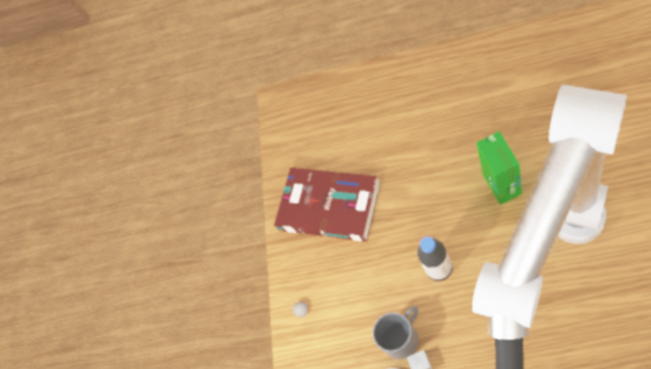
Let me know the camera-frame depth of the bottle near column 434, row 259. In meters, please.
1.32
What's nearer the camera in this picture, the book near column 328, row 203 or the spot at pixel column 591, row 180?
spot at pixel column 591, row 180
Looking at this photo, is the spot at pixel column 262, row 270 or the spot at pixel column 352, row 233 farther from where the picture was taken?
spot at pixel column 262, row 270
